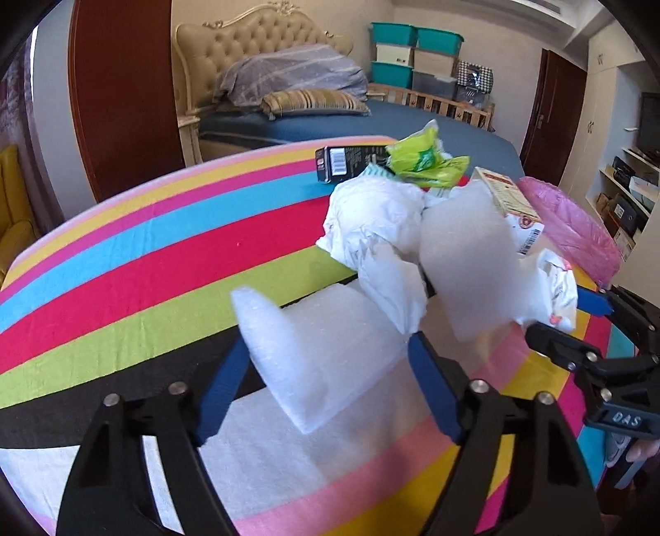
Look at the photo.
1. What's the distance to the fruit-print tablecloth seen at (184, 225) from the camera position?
I can't answer that: there isn't a fruit-print tablecloth in the photo.
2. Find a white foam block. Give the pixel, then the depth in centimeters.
(318, 359), 10.1 cm
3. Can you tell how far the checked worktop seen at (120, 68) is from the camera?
No checked worktop in view, so I can't say.
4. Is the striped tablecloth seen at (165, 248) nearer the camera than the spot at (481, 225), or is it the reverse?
the spot at (481, 225)
